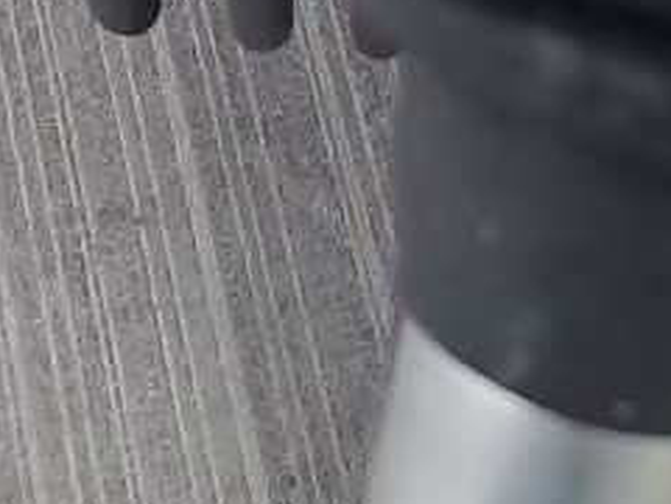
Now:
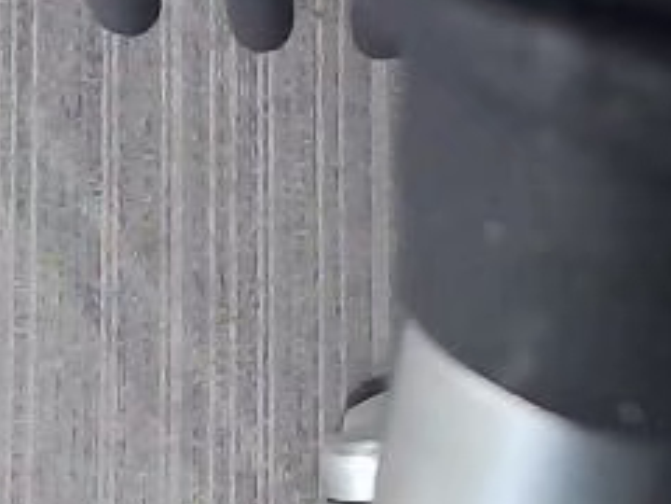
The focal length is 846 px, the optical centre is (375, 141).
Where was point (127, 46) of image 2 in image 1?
out of view
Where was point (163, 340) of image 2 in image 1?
out of view
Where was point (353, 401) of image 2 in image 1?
out of view
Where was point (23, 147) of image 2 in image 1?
out of view
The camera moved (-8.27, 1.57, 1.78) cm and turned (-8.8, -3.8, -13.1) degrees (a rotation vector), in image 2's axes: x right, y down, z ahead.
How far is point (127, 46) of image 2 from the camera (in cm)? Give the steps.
In image 1: out of view, so can't triangulate
Depth ≈ 56.8 cm
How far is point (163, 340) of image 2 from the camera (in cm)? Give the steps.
In image 1: out of view, so can't triangulate
Depth ≈ 56.7 cm
